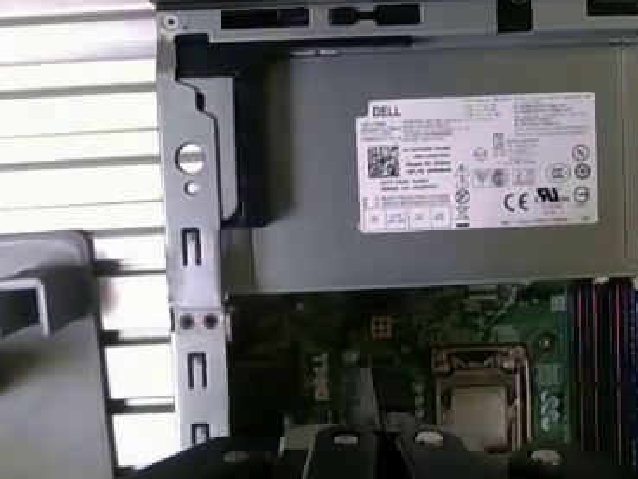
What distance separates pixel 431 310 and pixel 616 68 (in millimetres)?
182

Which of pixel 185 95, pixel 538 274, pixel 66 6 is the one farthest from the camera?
pixel 66 6

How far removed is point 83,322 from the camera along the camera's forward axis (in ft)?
1.243

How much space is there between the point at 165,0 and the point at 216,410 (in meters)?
0.126

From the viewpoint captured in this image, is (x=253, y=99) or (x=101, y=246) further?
(x=101, y=246)

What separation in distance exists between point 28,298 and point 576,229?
27.5 centimetres

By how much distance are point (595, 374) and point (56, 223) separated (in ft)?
0.998

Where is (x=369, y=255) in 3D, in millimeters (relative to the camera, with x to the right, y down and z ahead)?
(16, 5, 223)

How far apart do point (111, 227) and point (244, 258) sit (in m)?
0.180

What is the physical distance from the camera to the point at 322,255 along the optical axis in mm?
223

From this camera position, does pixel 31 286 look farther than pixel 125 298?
No

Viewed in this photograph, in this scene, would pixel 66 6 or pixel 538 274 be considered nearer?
pixel 538 274

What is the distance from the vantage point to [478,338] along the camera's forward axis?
1.220 ft

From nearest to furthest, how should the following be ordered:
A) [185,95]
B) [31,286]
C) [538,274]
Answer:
[185,95], [538,274], [31,286]

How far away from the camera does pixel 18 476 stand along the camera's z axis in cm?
38.5

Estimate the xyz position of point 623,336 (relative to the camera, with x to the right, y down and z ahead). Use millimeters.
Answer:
(159, 50, 357)

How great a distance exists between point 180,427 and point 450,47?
0.477ft

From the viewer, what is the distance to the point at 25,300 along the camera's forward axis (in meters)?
0.356

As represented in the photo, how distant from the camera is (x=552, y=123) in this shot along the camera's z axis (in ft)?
0.718

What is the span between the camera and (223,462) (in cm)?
11.4

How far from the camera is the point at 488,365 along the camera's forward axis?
0.370 meters

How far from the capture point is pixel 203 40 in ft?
0.677

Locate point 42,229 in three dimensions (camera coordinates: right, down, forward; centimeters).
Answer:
(-15.3, -0.6, 37.7)
